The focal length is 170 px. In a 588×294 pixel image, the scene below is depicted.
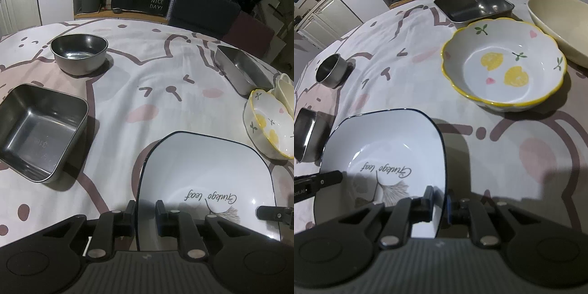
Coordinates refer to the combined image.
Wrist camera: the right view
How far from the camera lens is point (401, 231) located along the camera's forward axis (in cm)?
6.2

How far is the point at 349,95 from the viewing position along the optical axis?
0.996 feet

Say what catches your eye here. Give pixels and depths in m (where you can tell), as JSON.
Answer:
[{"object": "cream bowl", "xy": [575, 31]}, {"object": "yellow-rimmed floral ceramic bowl", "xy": [503, 65], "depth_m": 0.208}]

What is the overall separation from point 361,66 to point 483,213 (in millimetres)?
384

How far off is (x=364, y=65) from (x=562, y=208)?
44.1 centimetres

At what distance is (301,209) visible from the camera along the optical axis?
28.2 cm

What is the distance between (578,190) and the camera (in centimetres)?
14.6

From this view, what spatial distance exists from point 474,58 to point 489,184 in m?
0.181

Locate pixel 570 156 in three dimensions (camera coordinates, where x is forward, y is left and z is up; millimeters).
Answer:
(160, -157, -10)

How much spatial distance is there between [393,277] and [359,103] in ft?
1.008

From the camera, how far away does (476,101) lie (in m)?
0.170

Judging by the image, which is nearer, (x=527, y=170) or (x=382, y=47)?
(x=527, y=170)

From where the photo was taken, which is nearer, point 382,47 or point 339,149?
point 339,149

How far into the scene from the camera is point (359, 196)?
189mm

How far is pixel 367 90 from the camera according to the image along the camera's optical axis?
287 millimetres

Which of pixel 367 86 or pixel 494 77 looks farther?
pixel 367 86

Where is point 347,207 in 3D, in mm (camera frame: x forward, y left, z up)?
(188, 125, -79)

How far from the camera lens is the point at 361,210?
3.04 inches
